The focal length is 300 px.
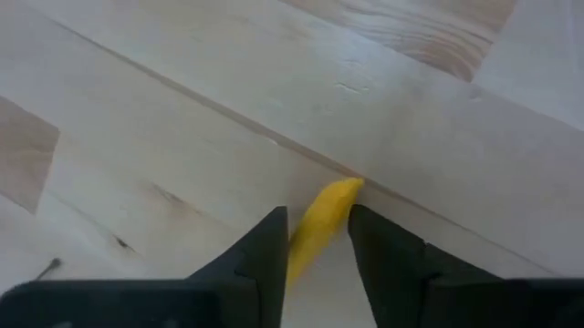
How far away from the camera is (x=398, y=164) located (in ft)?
0.337

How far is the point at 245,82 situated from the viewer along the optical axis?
11.0 centimetres

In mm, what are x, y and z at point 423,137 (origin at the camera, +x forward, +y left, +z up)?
(100, -44, 10)

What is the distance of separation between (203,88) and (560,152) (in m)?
0.124

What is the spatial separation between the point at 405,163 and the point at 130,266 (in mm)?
124

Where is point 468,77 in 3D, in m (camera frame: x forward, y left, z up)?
(0.095, -0.057, 0.029)

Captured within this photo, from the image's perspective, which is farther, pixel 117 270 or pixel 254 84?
pixel 117 270

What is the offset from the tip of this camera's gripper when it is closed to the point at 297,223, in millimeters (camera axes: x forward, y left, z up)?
(3, 9, -3)

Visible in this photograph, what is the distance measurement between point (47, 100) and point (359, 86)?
0.134 m

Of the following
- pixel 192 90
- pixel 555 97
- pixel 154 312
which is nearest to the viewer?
pixel 154 312

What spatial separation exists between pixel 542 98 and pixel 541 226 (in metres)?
0.041

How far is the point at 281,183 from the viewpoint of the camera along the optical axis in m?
0.112

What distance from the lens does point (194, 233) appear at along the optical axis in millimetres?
122

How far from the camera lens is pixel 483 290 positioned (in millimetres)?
43

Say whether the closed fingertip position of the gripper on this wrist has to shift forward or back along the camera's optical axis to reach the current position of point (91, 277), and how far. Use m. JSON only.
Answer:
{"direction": "forward", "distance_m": 0.027}

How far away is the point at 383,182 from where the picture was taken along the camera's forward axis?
0.343 feet

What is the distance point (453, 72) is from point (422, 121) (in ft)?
0.060

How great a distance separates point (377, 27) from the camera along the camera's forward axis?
3.90 inches

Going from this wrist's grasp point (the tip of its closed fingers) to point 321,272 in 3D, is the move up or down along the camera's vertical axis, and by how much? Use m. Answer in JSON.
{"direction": "down", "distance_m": 0.022}

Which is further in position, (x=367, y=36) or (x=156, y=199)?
(x=156, y=199)

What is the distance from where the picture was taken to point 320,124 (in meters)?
0.107

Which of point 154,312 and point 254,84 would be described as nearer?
point 154,312

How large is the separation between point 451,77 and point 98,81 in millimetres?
136

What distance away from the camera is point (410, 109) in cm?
10.0

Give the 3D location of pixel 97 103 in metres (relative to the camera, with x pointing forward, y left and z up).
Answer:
(0.125, 0.083, 0.027)

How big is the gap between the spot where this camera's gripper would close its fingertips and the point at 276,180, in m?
0.022

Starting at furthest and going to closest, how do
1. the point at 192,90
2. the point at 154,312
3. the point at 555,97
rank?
the point at 192,90 → the point at 555,97 → the point at 154,312
